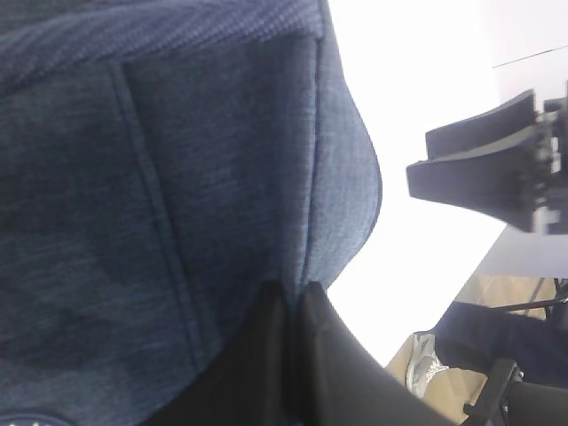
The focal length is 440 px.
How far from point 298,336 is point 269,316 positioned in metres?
0.011

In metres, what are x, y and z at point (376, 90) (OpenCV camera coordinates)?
(0.098, -0.115, 0.464)

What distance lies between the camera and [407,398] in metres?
0.068

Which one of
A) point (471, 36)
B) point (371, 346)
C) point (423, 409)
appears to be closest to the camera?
point (423, 409)

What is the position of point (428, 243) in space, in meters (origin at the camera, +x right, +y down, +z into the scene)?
(0.169, 0.053, 0.515)

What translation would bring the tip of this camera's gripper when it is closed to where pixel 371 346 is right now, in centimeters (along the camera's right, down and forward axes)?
(8.1, 10.9, 30.6)

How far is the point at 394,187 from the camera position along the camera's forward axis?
0.474 meters

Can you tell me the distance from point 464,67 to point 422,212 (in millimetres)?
249

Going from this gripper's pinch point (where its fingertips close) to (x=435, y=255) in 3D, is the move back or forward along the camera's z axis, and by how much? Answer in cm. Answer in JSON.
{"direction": "forward", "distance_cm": 40.5}

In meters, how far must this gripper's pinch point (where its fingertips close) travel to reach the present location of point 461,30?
0.626

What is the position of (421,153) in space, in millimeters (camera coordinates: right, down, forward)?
(162, -54, 520)

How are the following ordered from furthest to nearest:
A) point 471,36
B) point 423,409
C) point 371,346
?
point 471,36
point 371,346
point 423,409

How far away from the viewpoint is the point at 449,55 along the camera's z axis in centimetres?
59.5

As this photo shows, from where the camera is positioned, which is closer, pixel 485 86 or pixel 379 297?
pixel 379 297

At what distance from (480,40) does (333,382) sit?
717 millimetres

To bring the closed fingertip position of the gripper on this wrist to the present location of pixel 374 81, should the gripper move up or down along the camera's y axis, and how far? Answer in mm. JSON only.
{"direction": "up", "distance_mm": 159}

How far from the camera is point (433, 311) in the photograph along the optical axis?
1.680 feet

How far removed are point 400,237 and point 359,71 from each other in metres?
0.181

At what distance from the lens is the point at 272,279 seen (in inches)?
4.76

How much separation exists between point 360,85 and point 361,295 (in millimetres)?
208

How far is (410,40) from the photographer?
524 mm

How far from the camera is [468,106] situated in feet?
2.044

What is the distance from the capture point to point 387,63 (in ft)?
1.584

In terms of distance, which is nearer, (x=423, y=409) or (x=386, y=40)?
(x=423, y=409)

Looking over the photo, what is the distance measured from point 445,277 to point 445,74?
0.869 feet

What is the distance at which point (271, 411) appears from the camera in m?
0.064

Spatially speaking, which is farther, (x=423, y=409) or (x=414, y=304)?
(x=414, y=304)
